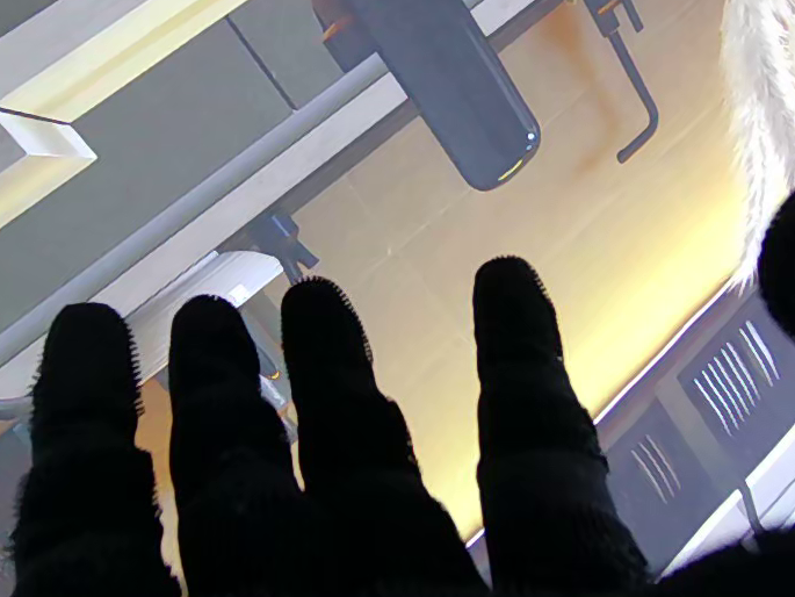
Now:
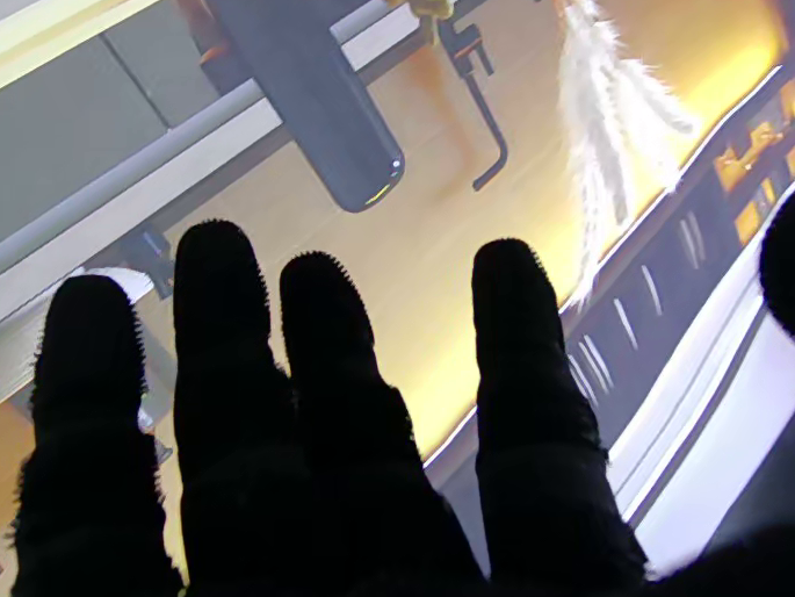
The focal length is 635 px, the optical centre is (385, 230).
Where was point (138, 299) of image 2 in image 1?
[263, 286]
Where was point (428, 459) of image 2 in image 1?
hidden
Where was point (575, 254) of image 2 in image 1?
[736, 232]
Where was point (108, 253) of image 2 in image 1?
[239, 237]
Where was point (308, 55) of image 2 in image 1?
[433, 23]
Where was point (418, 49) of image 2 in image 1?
[556, 7]
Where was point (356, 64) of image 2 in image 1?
[487, 29]
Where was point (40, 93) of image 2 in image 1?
[171, 80]
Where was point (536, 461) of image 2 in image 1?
on the gripper
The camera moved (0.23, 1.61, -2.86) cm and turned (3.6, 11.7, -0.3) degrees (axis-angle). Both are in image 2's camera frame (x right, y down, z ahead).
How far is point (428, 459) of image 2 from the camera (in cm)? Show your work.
Match in image 1: hidden, so can't triangulate
Estimated depth ≈ 64.2 cm
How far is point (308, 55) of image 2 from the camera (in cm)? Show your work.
Match in image 1: (433, 23)
Lens distortion: small
Without the rotation = (433, 23) rotated by (-3.6, -11.7, 0.3) degrees = (304, 65)
Disparity in y = 65 - 55 = 10 px
Pixels from centre = 65 - 230 = -165 px
Depth = (focal length · move down - pixels from centre · move ahead) / disparity = (635 · 1.61 - (-165) · (-2.86)) / 10 = (1022.35 - 471.9) / 10 = 550.45 / 10 = 55.0 cm
